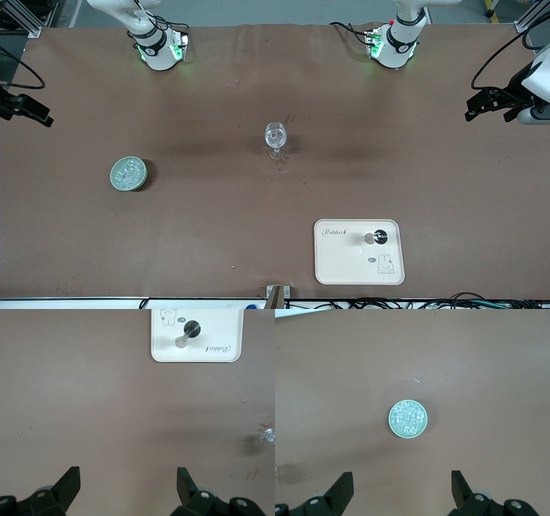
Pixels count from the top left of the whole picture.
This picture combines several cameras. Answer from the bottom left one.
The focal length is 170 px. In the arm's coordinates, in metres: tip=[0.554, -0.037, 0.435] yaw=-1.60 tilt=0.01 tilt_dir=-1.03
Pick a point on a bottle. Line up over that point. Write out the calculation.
Bottle: pixel (188, 332)
Going straight down, the gripper lands at: (135, 421)
Gap right in the image ≈ 0.153 m
Gap up in the image ≈ 0.259 m
Image right, in the arm's axes = (cos(yaw), sin(yaw)) = (cos(-1.60), sin(-1.60)) = (-0.029, -1.000)
Image up, in the arm's axes = (-sin(yaw), cos(yaw)) = (1.000, -0.029)
Move = gap right * image right + gap up * image up = 0.153 * (-0.029, -1.000) + 0.259 * (1.000, -0.029) = (0.255, -0.161) m
Goal = tip + move = (0.554, -0.037) + (0.255, -0.161) = (0.809, -0.198) m
Length of the move = sqrt(0.255^2 + (-0.161)^2) = 0.302 m
Lined up to begin with (within 0.02 m)? 0.302 >= 0.02, so no
